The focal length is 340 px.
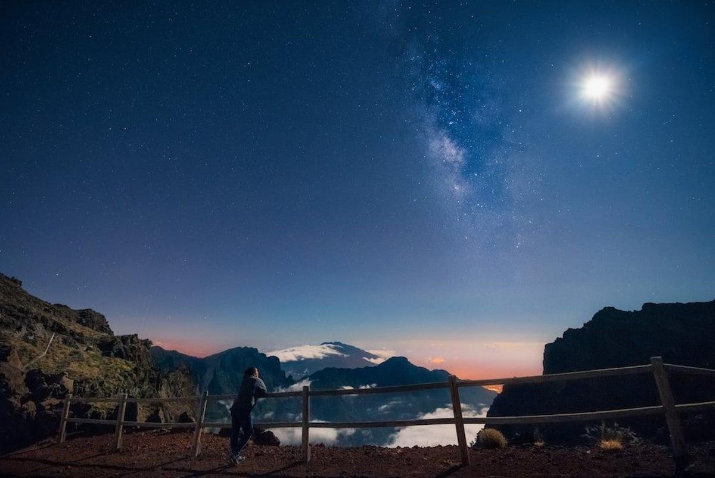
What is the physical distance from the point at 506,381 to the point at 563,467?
170 centimetres

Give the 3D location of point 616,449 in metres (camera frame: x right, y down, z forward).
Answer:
(5.48, 4.43, 7.22)

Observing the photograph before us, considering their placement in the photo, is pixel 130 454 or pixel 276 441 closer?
pixel 130 454

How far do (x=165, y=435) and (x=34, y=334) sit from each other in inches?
904

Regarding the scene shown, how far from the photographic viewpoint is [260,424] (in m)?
8.91

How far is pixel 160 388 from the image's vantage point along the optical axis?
98.9 feet

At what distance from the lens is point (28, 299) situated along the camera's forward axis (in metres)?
38.2

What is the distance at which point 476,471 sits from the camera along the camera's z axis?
6.61 m

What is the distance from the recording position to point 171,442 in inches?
489

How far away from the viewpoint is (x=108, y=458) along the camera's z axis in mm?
10531

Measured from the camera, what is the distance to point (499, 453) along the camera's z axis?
7789 mm

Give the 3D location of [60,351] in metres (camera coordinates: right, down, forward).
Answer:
(-23.03, 8.75, 26.52)

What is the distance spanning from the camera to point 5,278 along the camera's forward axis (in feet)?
137

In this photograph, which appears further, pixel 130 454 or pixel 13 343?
pixel 13 343

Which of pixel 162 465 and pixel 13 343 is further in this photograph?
pixel 13 343

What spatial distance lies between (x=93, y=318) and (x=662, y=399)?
63.9m

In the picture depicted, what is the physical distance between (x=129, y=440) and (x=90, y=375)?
1464cm

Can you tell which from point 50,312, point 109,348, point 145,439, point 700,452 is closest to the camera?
point 700,452

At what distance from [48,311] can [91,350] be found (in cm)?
1427

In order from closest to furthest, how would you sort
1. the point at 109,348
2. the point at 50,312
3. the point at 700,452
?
1. the point at 700,452
2. the point at 109,348
3. the point at 50,312

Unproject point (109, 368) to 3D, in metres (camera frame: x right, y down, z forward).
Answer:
(-19.10, 10.00, 26.39)

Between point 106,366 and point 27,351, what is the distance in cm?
495

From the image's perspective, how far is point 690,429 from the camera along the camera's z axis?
36.6 m
